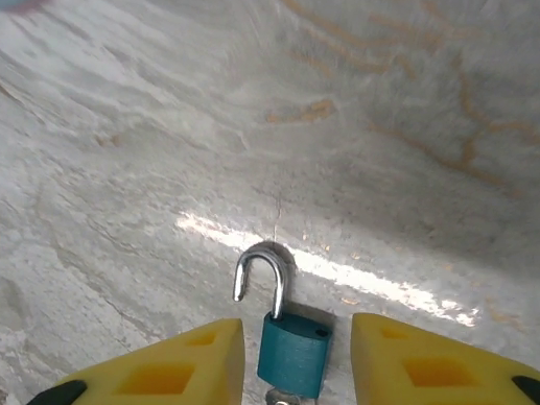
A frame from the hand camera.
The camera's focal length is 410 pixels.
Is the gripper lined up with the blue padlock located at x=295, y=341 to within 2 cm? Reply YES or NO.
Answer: NO
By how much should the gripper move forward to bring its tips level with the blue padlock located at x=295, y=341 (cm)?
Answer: 3.3 cm
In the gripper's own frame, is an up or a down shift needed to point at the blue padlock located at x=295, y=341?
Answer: down
